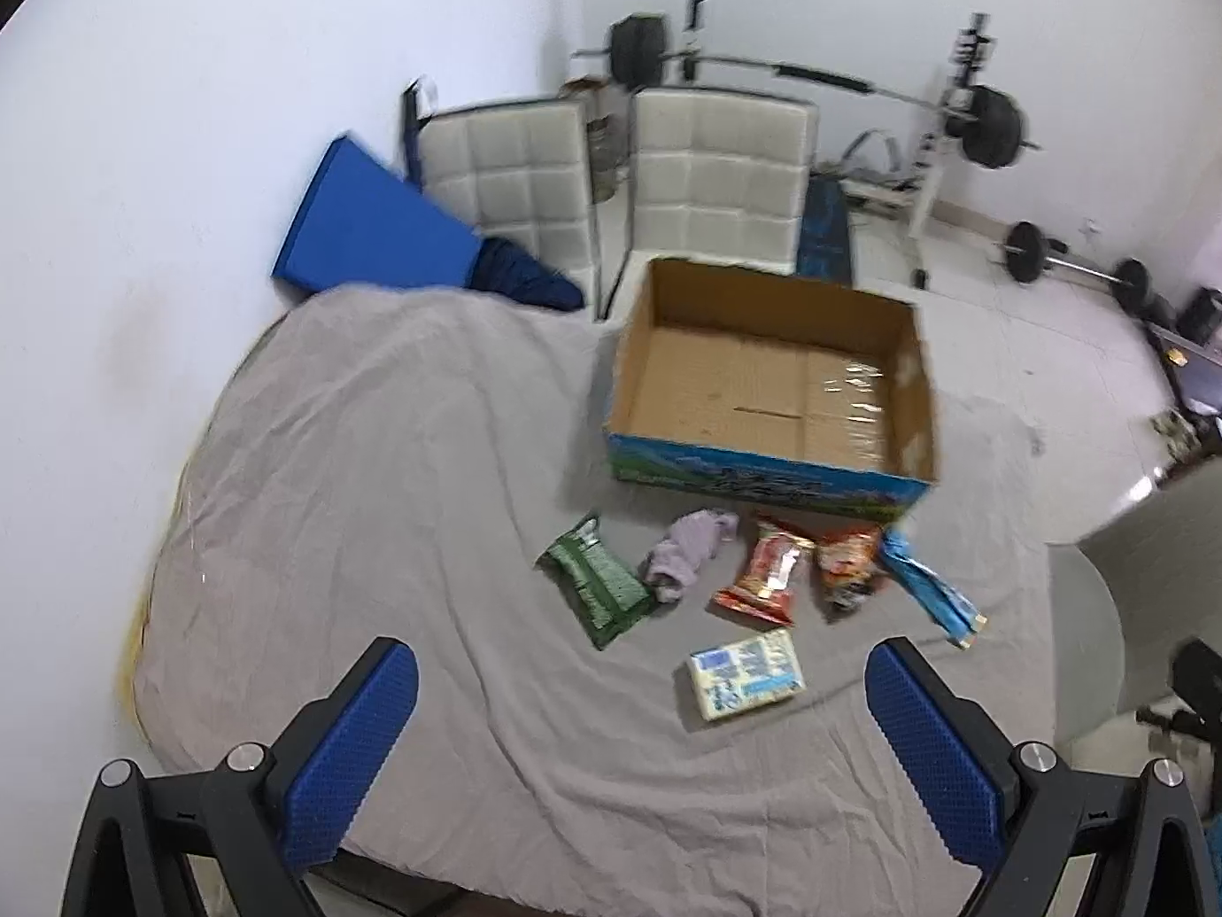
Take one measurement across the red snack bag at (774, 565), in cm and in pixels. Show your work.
Real span: about 8.8 cm
Edges: (750, 615), (793, 529)
Span in pixels = sqrt((793 - 750)^2 + (615 - 529)^2) = 96 px
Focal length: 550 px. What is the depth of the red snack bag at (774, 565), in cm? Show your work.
Depth = focal length * real span / span in pixels = 550 * 8.8 / 96 = 50.4 cm
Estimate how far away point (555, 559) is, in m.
0.48
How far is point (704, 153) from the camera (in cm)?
85.7
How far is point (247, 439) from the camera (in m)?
0.53
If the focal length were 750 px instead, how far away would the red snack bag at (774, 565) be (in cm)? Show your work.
Depth = focal length * real span / span in pixels = 750 * 8.8 / 96 = 68.8 cm
